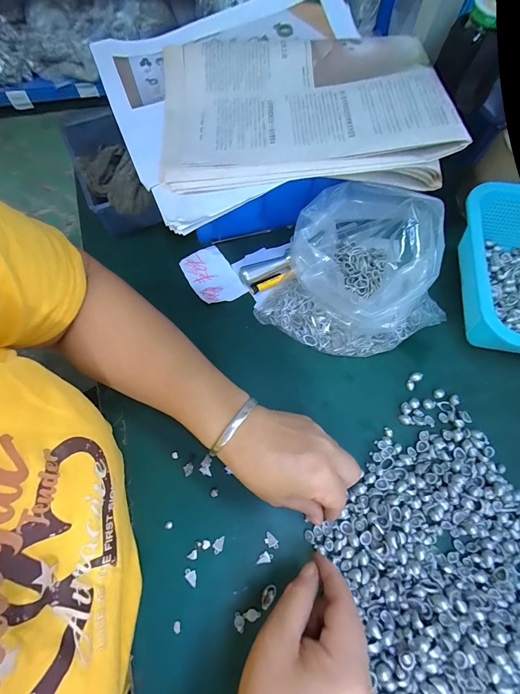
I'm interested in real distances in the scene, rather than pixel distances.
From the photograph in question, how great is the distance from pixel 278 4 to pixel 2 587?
567mm

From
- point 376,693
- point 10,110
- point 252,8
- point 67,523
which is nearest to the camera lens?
point 67,523

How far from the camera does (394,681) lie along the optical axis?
241 mm

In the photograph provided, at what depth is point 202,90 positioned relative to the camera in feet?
1.122

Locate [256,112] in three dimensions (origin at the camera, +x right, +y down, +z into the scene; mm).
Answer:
(-4, -238, 334)

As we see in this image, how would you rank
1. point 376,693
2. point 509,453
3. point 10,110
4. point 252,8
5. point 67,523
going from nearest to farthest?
point 67,523, point 376,693, point 509,453, point 252,8, point 10,110

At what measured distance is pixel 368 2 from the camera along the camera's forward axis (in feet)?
4.235

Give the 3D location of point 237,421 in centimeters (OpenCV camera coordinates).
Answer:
(-1.7, 5.7, 25.1)

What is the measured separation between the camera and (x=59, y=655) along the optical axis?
0.164 meters

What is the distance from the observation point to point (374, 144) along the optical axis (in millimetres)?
296

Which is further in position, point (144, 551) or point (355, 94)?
point (355, 94)

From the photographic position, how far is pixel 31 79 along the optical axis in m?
1.727

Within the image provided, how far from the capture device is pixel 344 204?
34.7cm

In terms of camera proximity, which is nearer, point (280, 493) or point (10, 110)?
point (280, 493)

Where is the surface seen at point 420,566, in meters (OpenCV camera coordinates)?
(0.134, 0.183, 0.274)

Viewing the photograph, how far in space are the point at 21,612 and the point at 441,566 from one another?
300 millimetres

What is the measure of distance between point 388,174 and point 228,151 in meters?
0.154

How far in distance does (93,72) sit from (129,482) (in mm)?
2070

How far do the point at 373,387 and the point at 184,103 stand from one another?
350 millimetres

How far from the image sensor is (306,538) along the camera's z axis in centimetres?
28.3

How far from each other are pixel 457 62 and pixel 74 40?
2.027 m

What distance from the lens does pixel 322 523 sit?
288 millimetres

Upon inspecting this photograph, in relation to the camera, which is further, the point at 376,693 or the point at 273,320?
the point at 273,320
